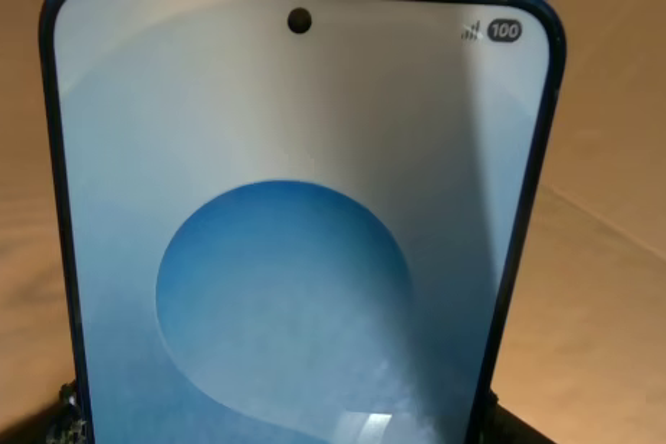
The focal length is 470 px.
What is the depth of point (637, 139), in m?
0.694
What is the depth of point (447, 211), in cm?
7.5
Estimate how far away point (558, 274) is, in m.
0.785
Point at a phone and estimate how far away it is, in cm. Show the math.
Location: (297, 139)
Opposite edges: (64, 259), (518, 259)
Span in the image = 518 - 64 = 454 px
Real span ≈ 7.6 cm
Depth = focal length · real span / span in the image = 470 · 7.6 / 454 = 7.9 cm
